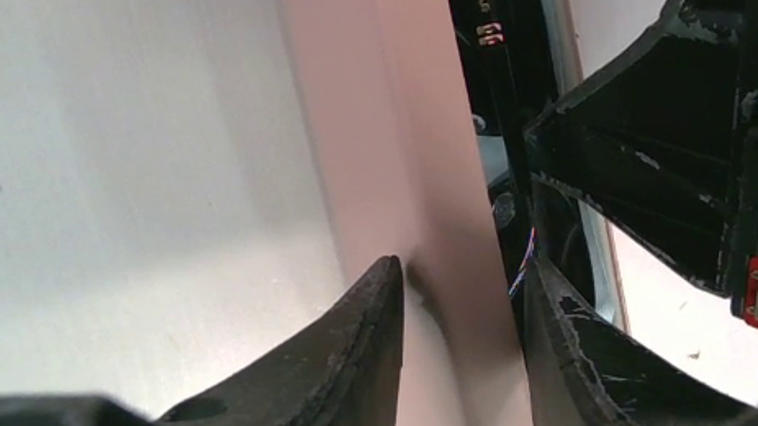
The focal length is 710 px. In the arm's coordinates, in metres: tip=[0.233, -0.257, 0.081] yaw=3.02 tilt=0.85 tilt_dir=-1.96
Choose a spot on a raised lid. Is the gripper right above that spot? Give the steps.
Raised lid: at (379, 89)
Going straight down, the gripper lands at: (462, 275)
Gap right in the picture ≈ -0.018 m
Gap up in the picture ≈ 0.038 m
Picture right, in the arm's axes = (cos(yaw), sin(yaw)) = (cos(3.02), sin(3.02)) = (-0.993, 0.121)
Picture up, in the arm's axes = (-sin(yaw), cos(yaw)) = (-0.121, -0.993)
Move = gap right × picture right + gap up × picture up = -0.018 × (-0.993, 0.121) + 0.038 × (-0.121, -0.993) = (0.013, -0.040) m
New position = tip + move = (0.233, -0.257) + (0.013, -0.040) = (0.246, -0.297) m
Length of the move = √(0.013² + (-0.040)²) = 0.042 m
Lined up (within 0.02 m)? 0.042 ≥ 0.02, so no
